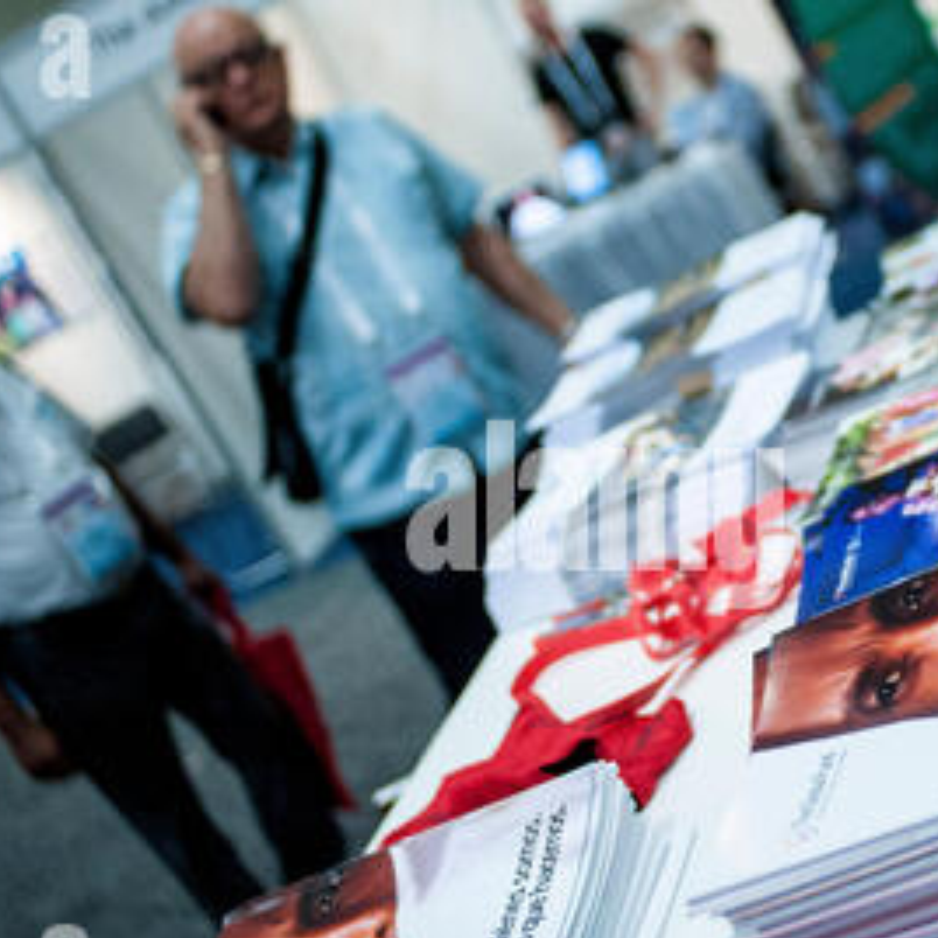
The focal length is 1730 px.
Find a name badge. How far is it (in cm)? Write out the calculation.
Pixel: (92, 530)
Endpoints: (68, 488), (120, 575)
Apparent span = sqrt((120 - 68)^2 + (575 - 488)^2) = 101 px
True span ≈ 17.7 cm
Distance = focal length * true span / apparent span = 1730 * 17.7 / 101 = 303.2 cm
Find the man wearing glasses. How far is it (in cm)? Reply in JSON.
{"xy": [57, 596], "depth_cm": 296.3}
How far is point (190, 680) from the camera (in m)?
3.19
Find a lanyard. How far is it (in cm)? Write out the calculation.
Pixel: (376, 257)
Endpoints: (334, 176), (379, 337)
Apparent span = sqrt((379 - 334)^2 + (337 - 176)^2) = 167 px
True span ≈ 28.0 cm
Distance = focal length * true span / apparent span = 1730 * 28.0 / 167 = 290.1 cm
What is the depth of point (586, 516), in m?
2.21
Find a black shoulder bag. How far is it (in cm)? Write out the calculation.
Pixel: (281, 365)
Endpoints: (288, 495), (316, 131)
Apparent span = sqrt((316 - 288)^2 + (495 - 131)^2) = 365 px
True span ≈ 62.9 cm
Distance = focal length * true span / apparent span = 1730 * 62.9 / 365 = 298.1 cm
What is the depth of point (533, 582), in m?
2.26
